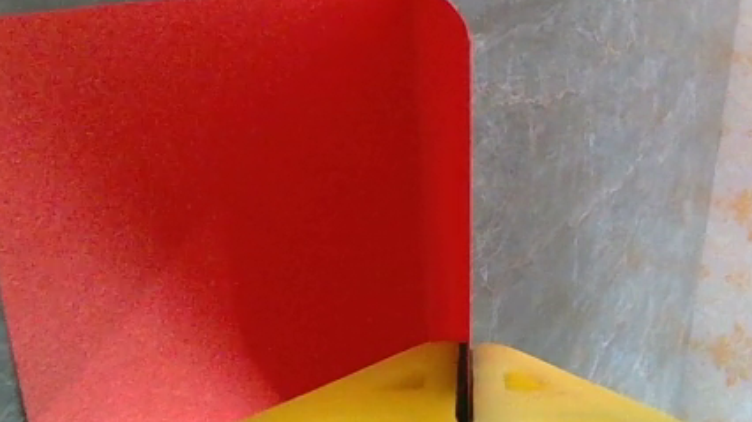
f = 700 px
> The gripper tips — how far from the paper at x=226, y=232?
4.7 centimeters
